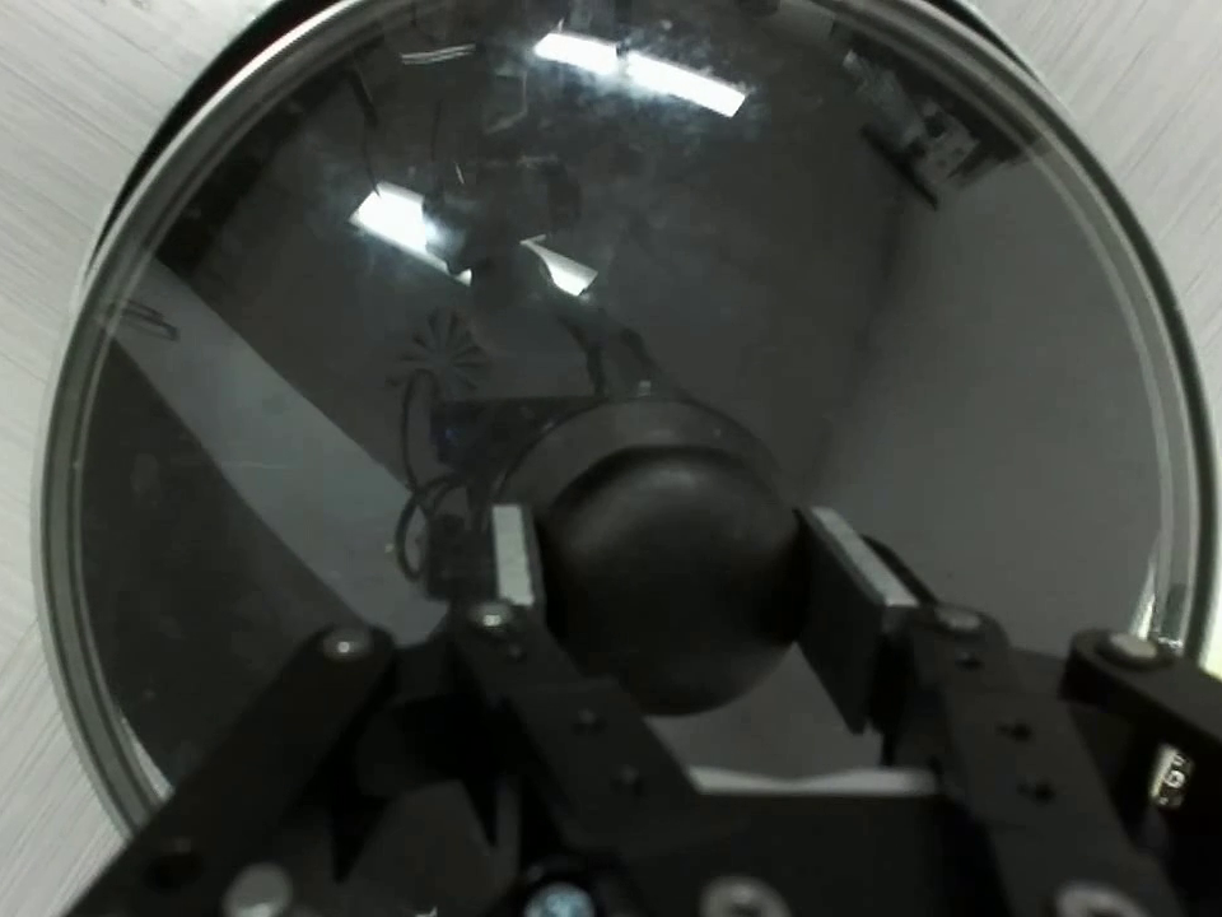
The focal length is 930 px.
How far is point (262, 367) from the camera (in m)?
0.214
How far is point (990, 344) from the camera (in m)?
0.213
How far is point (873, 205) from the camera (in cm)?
21.1
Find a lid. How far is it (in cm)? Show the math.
Pixel: (500, 214)
Opposite edges: (49, 444), (1155, 263)
Size in pixels = √((1155 − 49)² + (444 − 263)²) = 1121 px
True size ≈ 25.0 cm
Distance = focal length × true size / size in pixels = 930 × 25.0 / 1121 = 20.7 cm
